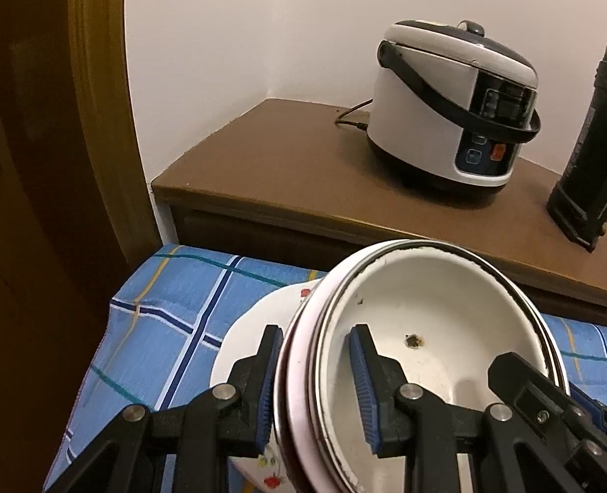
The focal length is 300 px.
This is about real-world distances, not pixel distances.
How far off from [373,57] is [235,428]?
0.640 meters

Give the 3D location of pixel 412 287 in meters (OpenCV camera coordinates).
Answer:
(0.047, 0.018, 0.125)

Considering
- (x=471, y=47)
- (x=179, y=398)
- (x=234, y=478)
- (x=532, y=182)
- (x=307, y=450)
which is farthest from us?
(x=532, y=182)

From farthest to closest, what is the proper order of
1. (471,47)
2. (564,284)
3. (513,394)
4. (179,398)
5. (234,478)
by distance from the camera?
(564,284) → (471,47) → (179,398) → (234,478) → (513,394)

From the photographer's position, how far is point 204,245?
380 mm

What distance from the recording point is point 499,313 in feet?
0.371

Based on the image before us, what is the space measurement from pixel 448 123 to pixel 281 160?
212 millimetres

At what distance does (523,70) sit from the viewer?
0.216m

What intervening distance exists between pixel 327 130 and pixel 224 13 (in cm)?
26.1

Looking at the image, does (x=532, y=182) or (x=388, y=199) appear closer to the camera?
(x=388, y=199)

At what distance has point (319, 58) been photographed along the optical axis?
0.543 m

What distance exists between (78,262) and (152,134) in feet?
0.734

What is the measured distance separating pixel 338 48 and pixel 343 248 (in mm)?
451

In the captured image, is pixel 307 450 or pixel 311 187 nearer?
pixel 307 450

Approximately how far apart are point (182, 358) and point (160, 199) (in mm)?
206

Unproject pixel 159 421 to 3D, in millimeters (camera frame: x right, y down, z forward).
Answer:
(-41, 49, 69)

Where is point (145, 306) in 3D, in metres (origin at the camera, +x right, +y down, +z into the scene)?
(-0.150, 0.056, 0.256)

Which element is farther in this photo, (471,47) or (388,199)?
(388,199)

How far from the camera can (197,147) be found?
1.318ft

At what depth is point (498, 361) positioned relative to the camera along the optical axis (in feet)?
0.340

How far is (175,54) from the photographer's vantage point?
28.4cm

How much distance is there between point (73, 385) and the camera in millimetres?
425

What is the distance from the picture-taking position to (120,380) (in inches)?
7.68
